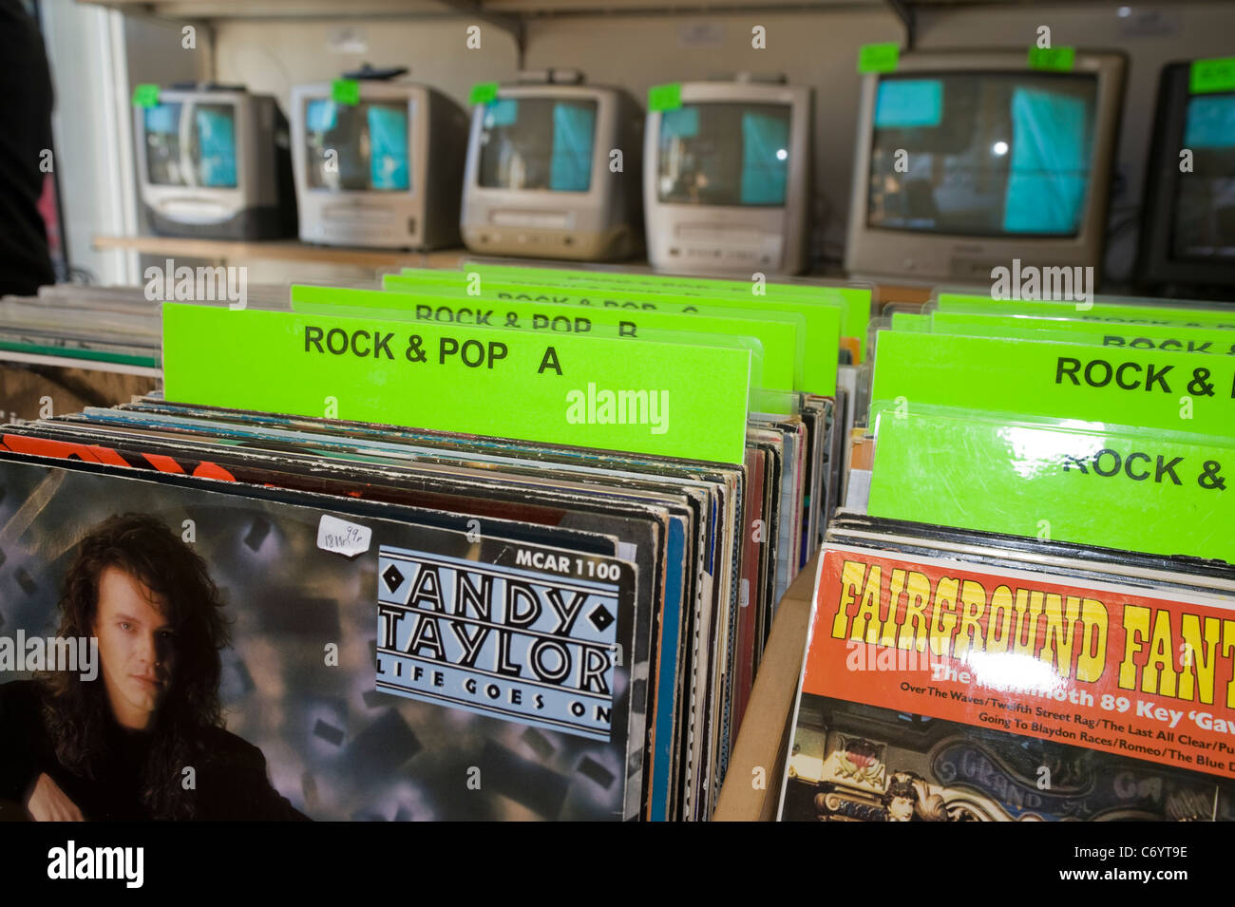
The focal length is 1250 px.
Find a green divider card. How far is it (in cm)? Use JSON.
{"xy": [465, 382], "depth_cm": 71.7}
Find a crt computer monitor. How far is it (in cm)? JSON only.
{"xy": [983, 167], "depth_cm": 155.6}
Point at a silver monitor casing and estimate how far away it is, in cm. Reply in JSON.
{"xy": [983, 250], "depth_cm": 156.3}
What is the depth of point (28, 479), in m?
0.686
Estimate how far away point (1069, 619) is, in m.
0.615
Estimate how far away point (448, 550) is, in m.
0.634
